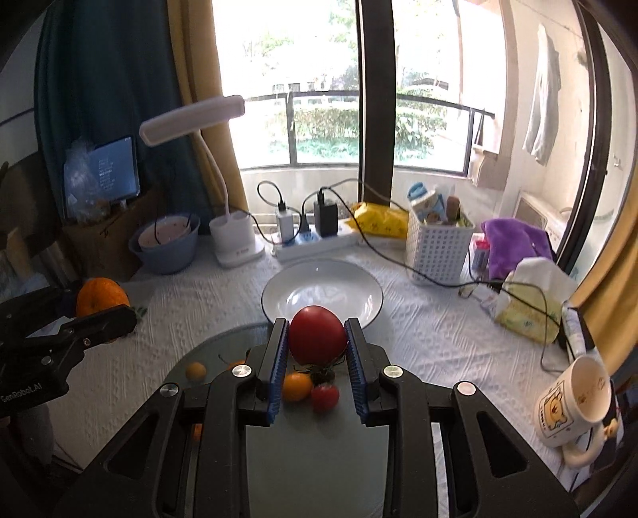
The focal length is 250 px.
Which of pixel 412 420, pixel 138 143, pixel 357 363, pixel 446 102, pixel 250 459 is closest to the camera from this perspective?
pixel 412 420

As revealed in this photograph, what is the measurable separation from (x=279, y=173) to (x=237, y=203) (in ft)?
4.887

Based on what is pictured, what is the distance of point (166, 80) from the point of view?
12.00 inches

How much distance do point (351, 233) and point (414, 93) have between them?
1.830 meters

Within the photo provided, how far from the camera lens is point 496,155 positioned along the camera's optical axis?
59.11 inches

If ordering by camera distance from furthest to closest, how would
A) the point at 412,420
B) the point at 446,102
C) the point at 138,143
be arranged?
1. the point at 446,102
2. the point at 138,143
3. the point at 412,420

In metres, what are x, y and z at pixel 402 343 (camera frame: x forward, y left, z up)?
(0.308, -0.119, -0.113)

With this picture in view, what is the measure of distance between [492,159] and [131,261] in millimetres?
2337

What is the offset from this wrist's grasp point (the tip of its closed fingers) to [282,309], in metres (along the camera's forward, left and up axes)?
(0.234, 0.050, -0.037)

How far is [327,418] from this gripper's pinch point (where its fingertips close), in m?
0.171

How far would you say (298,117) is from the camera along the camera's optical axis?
5.458ft

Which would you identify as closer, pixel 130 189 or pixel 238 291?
pixel 238 291

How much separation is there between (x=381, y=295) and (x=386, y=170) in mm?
300

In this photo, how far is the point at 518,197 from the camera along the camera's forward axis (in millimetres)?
1625

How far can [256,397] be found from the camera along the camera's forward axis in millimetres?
71

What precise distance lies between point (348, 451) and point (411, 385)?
0.656 ft

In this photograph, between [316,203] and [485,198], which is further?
[485,198]

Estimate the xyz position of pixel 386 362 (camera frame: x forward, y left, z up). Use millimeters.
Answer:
(86, -27, -39)

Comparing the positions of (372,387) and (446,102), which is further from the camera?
(446,102)

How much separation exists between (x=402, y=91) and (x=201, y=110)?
6.417 feet

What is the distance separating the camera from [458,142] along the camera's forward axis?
1703mm

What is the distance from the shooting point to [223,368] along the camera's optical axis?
0.285 meters

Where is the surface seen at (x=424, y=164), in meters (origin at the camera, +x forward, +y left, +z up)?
(1.901, -0.967, 0.849)

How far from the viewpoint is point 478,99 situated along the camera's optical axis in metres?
1.424

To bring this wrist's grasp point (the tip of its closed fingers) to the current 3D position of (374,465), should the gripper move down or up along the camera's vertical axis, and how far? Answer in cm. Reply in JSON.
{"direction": "down", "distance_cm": 17.1}

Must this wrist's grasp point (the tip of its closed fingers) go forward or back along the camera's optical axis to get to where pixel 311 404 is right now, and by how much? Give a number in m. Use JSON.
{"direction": "forward", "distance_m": 0.115}

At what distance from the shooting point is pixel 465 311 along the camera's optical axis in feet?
1.101
